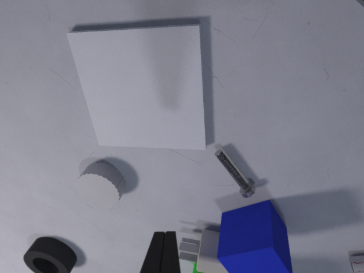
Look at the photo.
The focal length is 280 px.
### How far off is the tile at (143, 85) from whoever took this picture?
0.18 m

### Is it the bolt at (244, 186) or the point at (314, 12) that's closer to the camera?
The point at (314, 12)

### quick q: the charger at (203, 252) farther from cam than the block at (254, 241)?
Yes

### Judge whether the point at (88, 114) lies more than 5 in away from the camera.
Yes

